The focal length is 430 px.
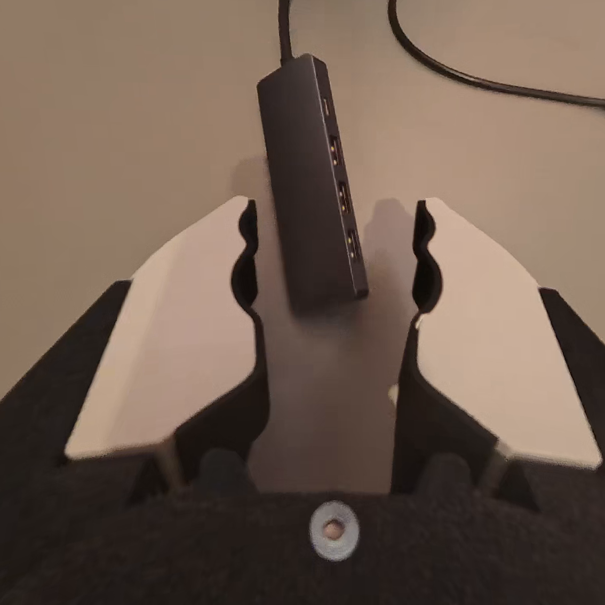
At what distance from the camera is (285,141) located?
0.171m

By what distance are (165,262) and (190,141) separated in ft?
0.367

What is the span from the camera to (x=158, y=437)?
68mm

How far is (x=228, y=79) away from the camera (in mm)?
187

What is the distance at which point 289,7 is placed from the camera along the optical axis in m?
0.184

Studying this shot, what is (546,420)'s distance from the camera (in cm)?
6.7

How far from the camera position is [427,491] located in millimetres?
60

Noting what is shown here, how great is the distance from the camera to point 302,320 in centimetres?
18.6

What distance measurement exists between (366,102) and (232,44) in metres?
0.069

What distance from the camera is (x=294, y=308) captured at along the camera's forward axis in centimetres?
18.4

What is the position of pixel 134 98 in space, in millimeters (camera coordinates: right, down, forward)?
(-76, -95, 191)

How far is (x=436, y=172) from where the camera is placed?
18.1 cm

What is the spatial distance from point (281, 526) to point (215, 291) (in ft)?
0.160

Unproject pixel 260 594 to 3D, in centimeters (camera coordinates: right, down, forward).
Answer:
(-0.4, 2.9, 5.0)

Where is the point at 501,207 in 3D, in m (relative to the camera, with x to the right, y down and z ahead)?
(0.088, -0.043, 0.179)
